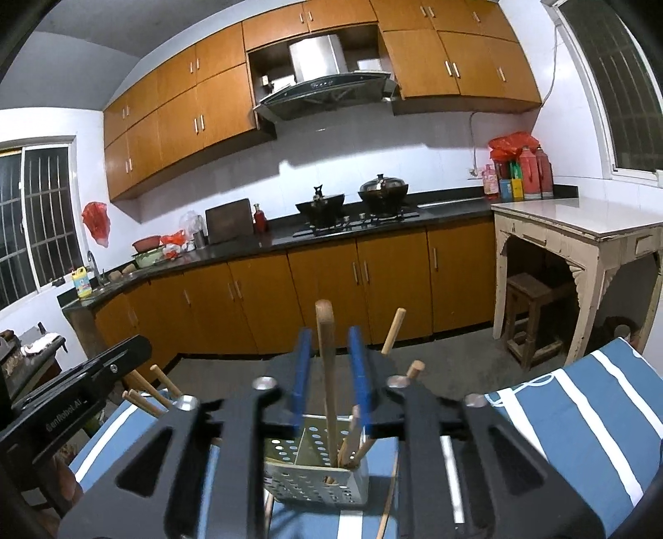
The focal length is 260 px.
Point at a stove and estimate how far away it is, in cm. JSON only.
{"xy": [362, 221], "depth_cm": 145.7}
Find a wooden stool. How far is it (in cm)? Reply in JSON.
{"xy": [521, 285], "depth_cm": 100.0}
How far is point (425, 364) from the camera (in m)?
1.31
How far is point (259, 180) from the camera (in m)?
1.87
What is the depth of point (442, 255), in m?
1.31
